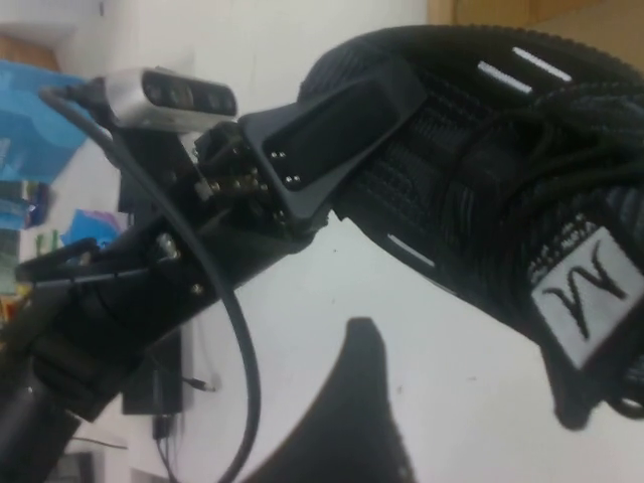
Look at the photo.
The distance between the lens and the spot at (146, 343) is thirty-three centimetres.
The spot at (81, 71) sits one hundred nineteen centimetres from the camera.
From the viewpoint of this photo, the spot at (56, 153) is one hundred sixteen centimetres away.
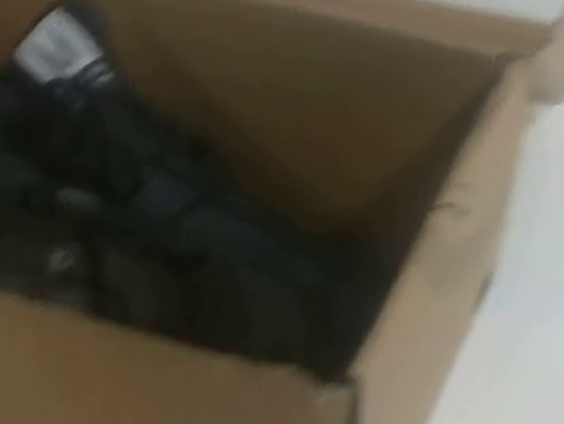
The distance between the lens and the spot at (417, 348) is forty centimetres.
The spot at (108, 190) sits forty-eight centimetres from the camera.
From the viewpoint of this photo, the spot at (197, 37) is fifty-three centimetres away.
